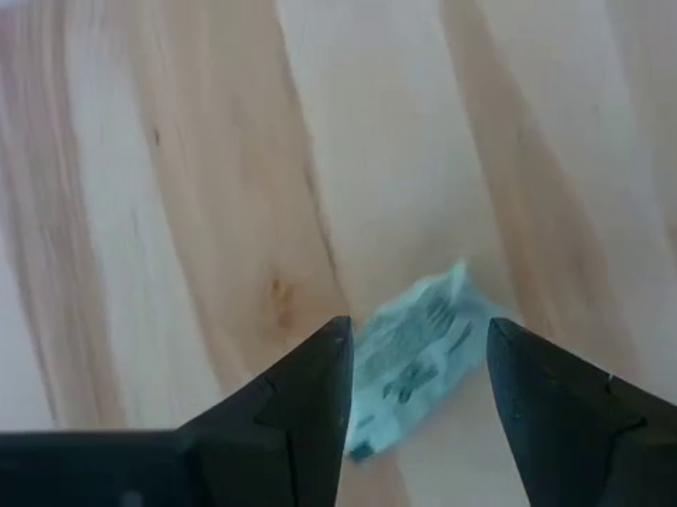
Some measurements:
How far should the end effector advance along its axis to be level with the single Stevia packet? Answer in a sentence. Along the tool axis, the single Stevia packet sits beyond the tool tip by 0.6 centimetres.
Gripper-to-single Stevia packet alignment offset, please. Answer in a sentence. The in-plane displacement between the gripper axis and the single Stevia packet amounts to 0.2 centimetres to the left and 1.0 centimetres down.
